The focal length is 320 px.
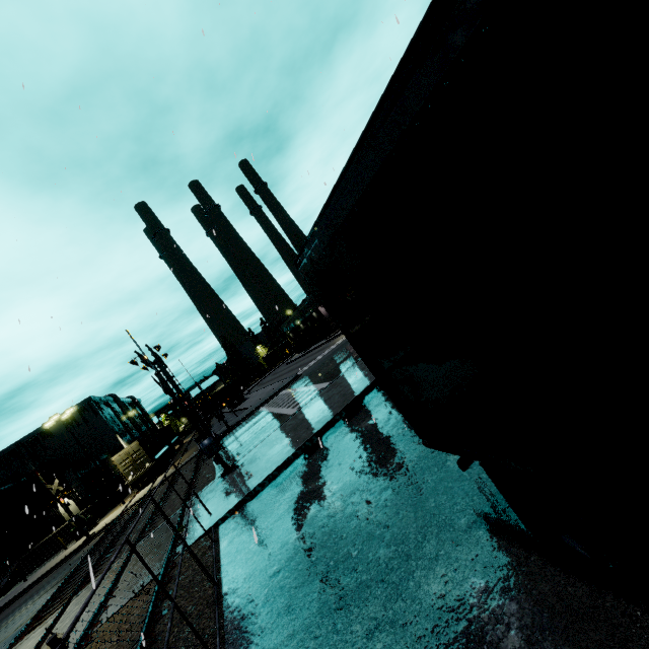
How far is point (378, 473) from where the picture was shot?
672 cm

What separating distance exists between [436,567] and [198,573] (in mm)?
5635

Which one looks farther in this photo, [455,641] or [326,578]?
[326,578]

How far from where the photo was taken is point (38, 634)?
1052 centimetres

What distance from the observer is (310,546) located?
5.75m

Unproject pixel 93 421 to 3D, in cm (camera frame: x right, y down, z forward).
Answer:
(-3861, 1621, 5431)

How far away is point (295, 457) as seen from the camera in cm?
1010

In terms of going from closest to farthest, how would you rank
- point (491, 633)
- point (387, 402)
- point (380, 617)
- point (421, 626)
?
point (491, 633) < point (421, 626) < point (380, 617) < point (387, 402)

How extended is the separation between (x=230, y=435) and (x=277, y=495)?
18672 millimetres

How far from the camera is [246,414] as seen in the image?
2970 cm

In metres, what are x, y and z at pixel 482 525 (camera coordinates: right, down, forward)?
(1.96, 2.50, 4.03)

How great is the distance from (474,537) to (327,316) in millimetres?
51061

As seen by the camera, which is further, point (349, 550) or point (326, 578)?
point (349, 550)

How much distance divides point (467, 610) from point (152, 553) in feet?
35.3

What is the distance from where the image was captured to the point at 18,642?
445 inches

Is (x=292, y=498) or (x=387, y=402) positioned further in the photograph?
(x=387, y=402)

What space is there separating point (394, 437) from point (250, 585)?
403 centimetres

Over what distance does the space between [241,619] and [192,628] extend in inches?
38.8

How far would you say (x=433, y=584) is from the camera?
3754 mm

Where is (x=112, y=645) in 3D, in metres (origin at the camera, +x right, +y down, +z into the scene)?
(-4.27, 6.46, 6.53)

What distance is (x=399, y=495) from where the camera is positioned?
222 inches

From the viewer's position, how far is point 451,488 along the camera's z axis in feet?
16.2

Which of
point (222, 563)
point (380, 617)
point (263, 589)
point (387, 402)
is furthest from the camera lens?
point (387, 402)
